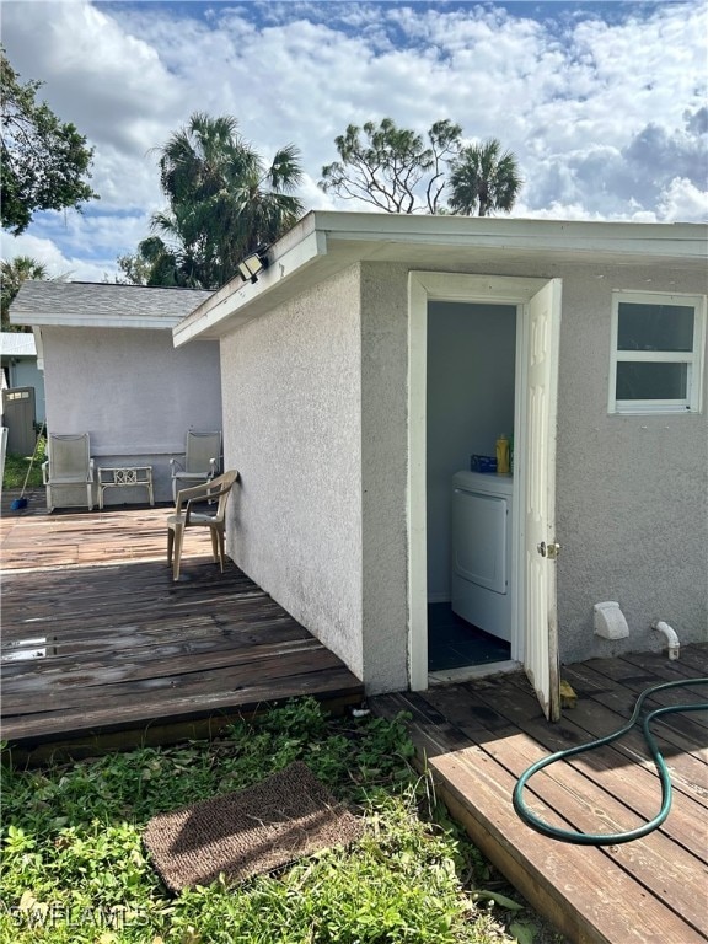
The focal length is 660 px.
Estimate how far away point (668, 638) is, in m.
3.832
